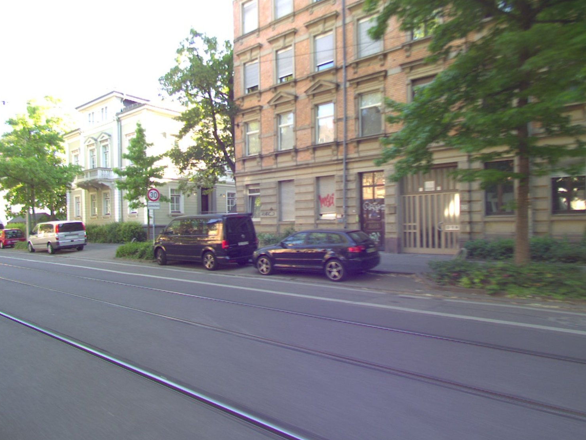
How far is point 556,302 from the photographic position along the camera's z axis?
26.6 ft

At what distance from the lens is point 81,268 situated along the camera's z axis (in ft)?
46.9

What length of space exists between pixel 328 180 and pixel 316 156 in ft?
4.19

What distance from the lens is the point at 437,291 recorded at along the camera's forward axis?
372 inches

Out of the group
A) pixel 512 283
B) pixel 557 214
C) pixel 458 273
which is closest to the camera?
pixel 512 283

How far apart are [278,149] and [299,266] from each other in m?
10.4

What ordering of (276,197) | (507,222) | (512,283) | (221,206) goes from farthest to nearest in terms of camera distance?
1. (221,206)
2. (276,197)
3. (507,222)
4. (512,283)

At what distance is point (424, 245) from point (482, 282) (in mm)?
7316

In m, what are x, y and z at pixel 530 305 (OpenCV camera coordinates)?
(4.62, 1.61, 7.99)

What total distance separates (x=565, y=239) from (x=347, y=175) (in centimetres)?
839

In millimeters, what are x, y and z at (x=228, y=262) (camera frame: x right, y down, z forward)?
(-2275, 1456, 13631)

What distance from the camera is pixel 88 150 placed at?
1303 inches

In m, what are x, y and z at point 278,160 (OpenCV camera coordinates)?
(-0.80, -3.05, 20.67)

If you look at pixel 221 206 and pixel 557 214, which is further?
pixel 221 206

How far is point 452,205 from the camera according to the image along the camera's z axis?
15875mm

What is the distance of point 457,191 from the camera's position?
15.7 metres

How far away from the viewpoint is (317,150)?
1930 centimetres

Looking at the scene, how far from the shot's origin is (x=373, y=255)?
36.9ft

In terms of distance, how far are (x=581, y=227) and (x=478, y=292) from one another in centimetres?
689

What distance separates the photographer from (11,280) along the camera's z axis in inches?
433

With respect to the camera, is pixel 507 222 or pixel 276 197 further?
pixel 276 197

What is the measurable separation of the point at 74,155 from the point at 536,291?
123ft

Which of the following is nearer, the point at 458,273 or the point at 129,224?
the point at 458,273
